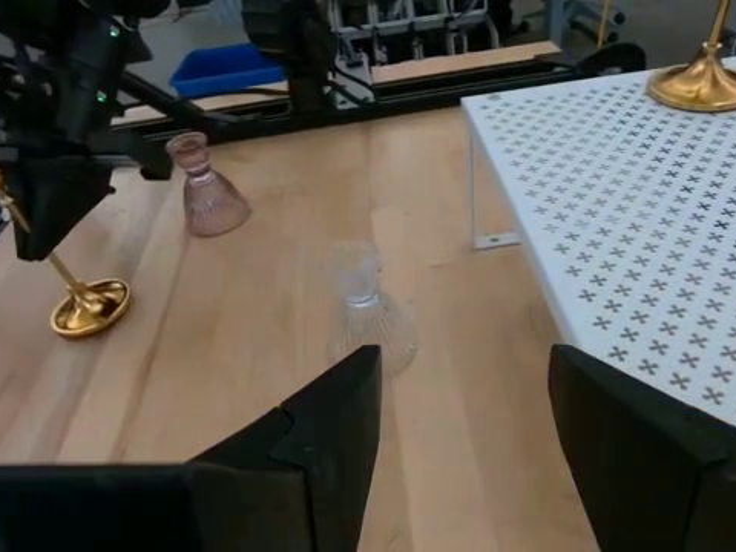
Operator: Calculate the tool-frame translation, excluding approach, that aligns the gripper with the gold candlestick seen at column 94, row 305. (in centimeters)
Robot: Left by 29.2 cm, then down by 11.7 cm.
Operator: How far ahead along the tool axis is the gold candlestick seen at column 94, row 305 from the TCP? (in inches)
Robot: 11.7 in.
